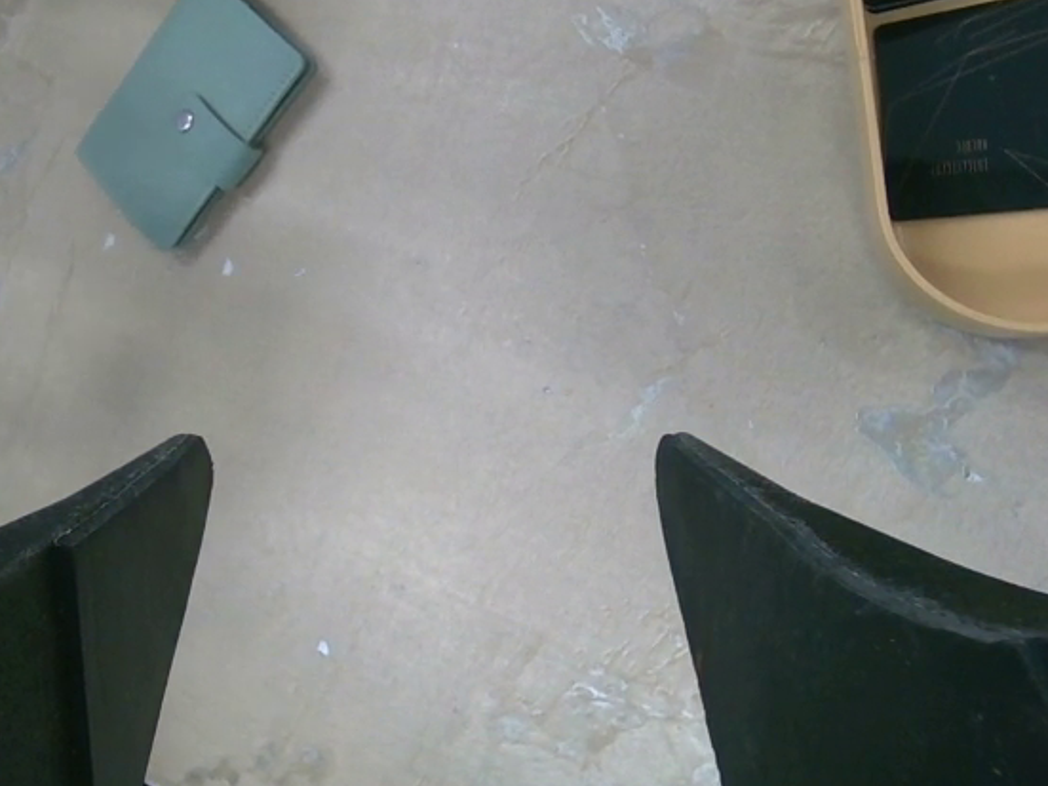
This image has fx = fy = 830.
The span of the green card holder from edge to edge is 4 inches.
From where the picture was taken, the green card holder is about 14 inches away.
